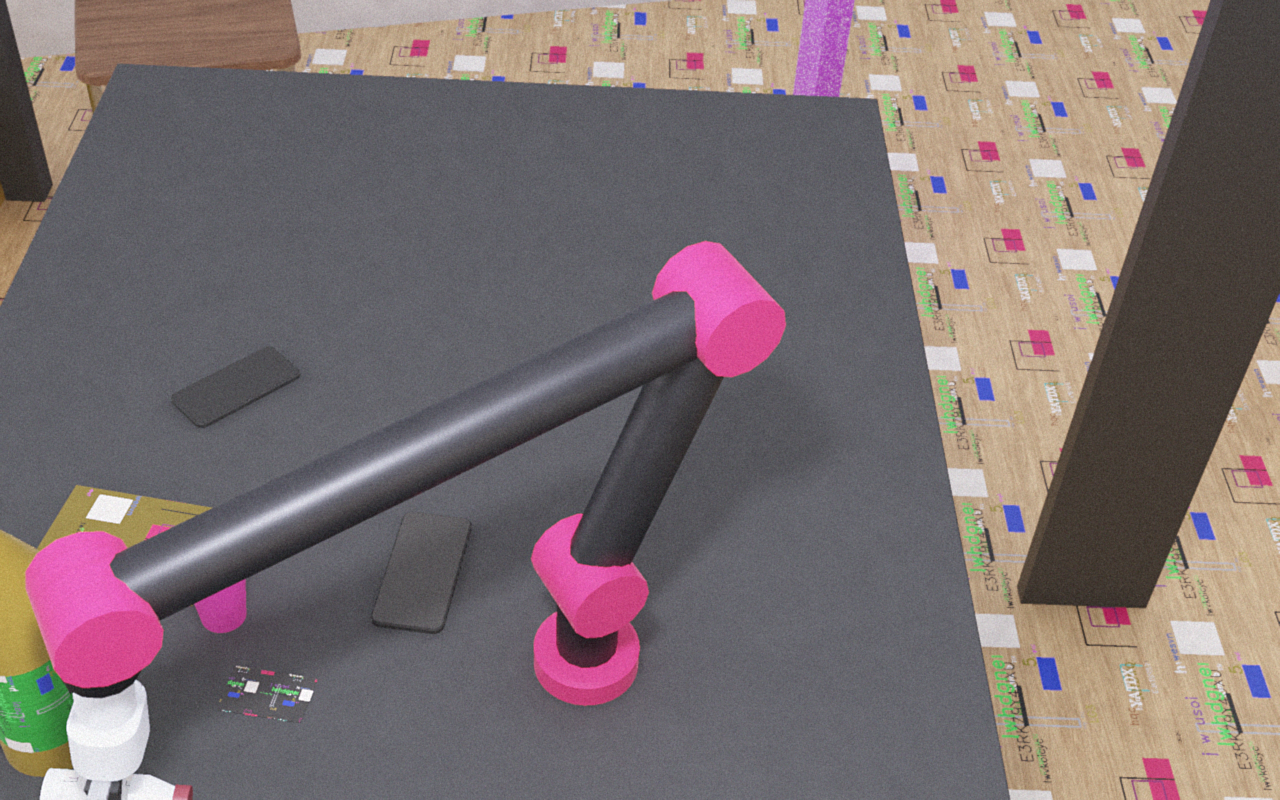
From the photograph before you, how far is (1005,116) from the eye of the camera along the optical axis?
3.945 m

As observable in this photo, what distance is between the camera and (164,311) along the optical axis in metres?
1.952

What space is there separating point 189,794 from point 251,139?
45.40 inches

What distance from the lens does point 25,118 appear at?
3.352 meters

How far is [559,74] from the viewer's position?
13.088 feet

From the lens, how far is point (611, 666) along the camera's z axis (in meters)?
1.540

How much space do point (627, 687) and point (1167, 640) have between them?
1506 mm

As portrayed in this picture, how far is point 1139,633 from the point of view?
8.976 ft

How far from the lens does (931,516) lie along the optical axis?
5.766 feet

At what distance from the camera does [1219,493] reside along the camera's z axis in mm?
2999

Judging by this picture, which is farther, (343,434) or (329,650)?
(343,434)

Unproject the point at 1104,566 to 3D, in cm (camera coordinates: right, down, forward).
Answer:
(80.6, 28.9, 269.6)

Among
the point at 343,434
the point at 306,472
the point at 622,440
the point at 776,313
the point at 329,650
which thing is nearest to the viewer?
the point at 306,472

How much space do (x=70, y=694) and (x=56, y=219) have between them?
87.6cm

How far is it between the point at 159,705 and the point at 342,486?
1.494ft

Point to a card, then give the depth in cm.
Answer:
[267,694], 153.7 cm

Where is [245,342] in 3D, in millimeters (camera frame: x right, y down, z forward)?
(-487, -71, 1916)

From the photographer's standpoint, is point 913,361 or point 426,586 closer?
point 426,586
